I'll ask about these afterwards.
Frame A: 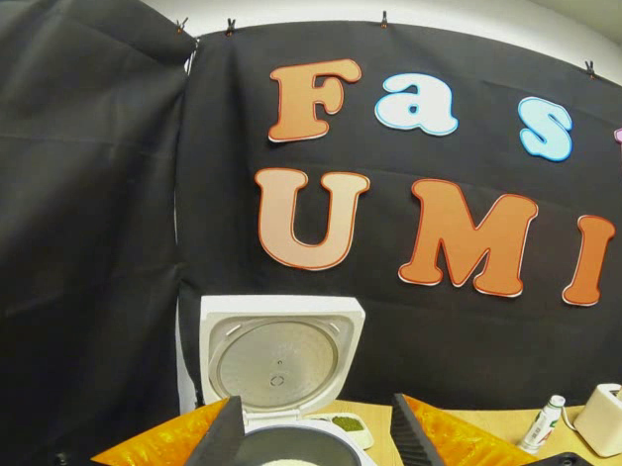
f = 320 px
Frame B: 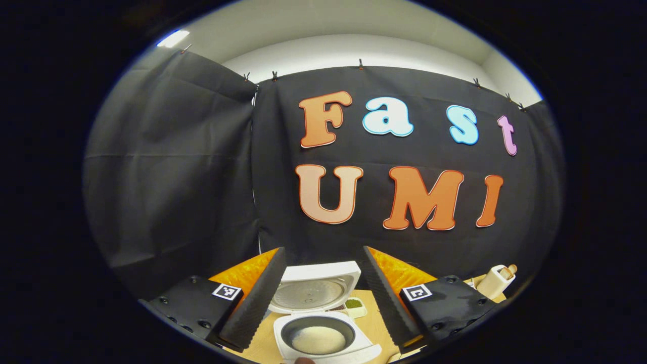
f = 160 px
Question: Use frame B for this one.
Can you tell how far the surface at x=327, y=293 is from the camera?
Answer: Somewhere near 0.29 meters.

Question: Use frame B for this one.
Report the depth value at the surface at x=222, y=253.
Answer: I'd estimate 0.58 meters.

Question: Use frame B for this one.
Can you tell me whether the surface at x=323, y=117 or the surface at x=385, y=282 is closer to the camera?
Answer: Should be the surface at x=385, y=282.

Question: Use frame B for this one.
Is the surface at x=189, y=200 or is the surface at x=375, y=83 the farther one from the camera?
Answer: My answer is the surface at x=375, y=83.

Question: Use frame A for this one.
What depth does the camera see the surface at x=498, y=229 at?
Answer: The depth is 0.74 meters.

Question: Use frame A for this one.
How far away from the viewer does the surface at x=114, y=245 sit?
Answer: The camera is 0.69 meters from the surface at x=114, y=245.

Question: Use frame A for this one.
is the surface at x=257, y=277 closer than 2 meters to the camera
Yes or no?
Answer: yes

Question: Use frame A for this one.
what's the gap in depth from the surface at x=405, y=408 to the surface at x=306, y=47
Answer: Estimated 0.79 meters.

